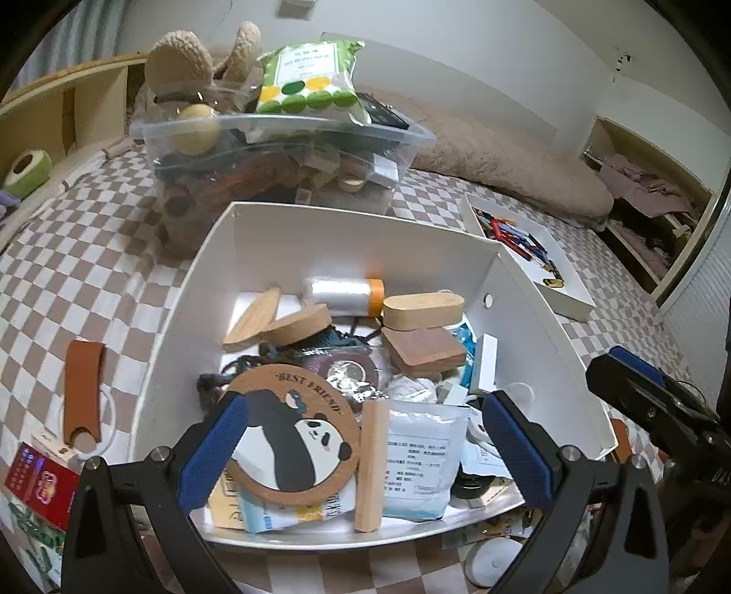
How far off is point [564, 277] from point [274, 355] in centimeters? No need to be exact. Write numbers in words. sixty-four centimetres
is point [564, 277] closer than 100 centimetres to the camera
True or false? true
How far away from the viewer does point [415, 149] sit in centimeters? No need to be exact. Write numbers in words. thirty-three centimetres
Tell me which of point [468, 299] and point [210, 143] is more distant from the lens. point [468, 299]
Let me check the distance from point [210, 143] to point [429, 514]. In centimeters, please. No need to be exact. Write numbers in words. forty centimetres
closer one? point [274, 355] / point [379, 337] point [274, 355]
